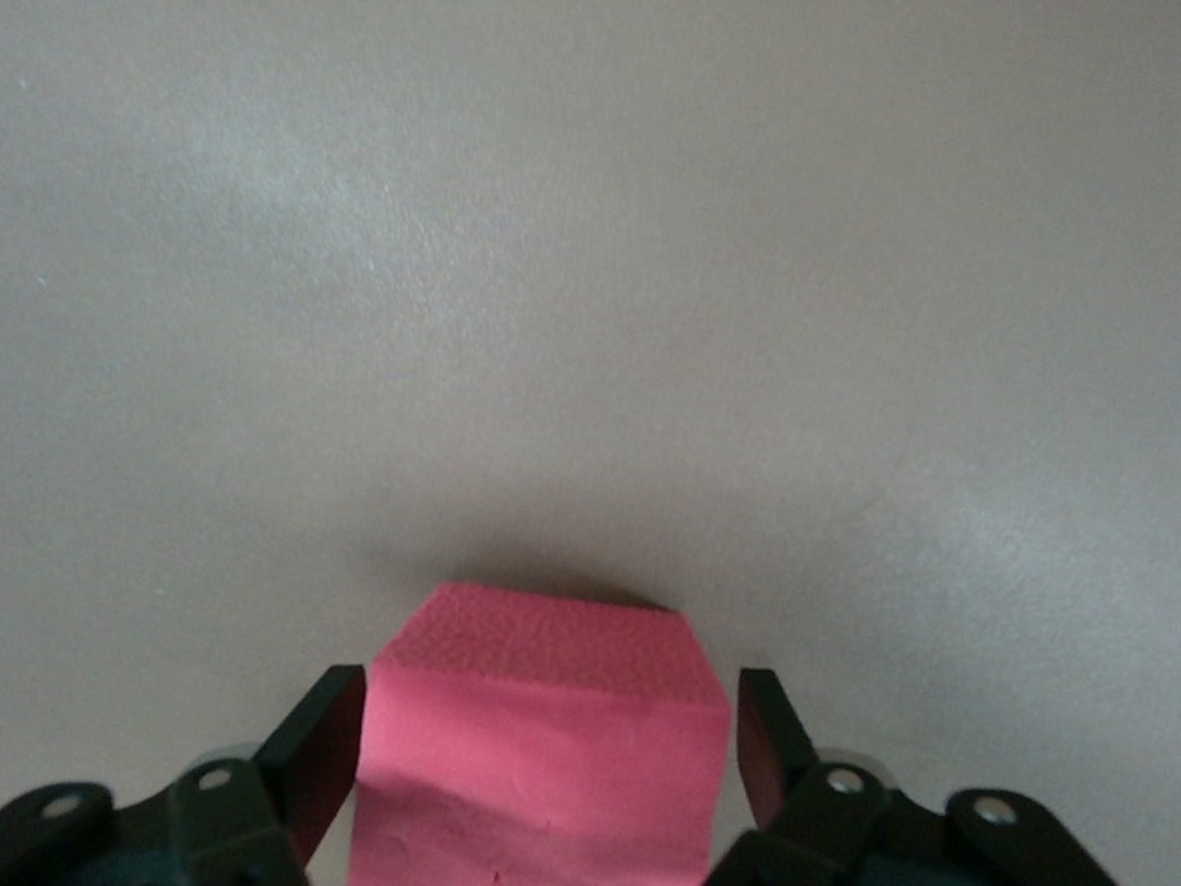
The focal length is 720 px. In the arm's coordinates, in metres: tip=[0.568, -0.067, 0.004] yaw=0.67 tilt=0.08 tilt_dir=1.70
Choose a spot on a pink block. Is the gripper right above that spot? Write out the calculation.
Pink block: at (543, 739)
Where the gripper would land: (551, 721)
Gap right in the image ≈ 0.000 m
Gap up in the image ≈ 0.014 m (measured in the arm's xy plane; from this camera angle, the point appears below the landing spot)
Image right, in the arm's axes = (cos(yaw), sin(yaw)) = (cos(0.67), sin(0.67)) = (0.784, 0.621)
Image up, in the arm's axes = (-sin(yaw), cos(yaw)) = (-0.621, 0.784)
Move = gap right × image right + gap up × image up = 0.000 × (0.784, 0.621) + 0.014 × (-0.621, 0.784) = (-0.009, 0.011) m
Target = tip + move = (0.568, -0.067) + (-0.009, 0.011) = (0.559, -0.056) m
Length of the move = √((-0.009)² + 0.011²) = 0.014 m
Lined up (within 0.02 m)? 0.014 < 0.02, so yes
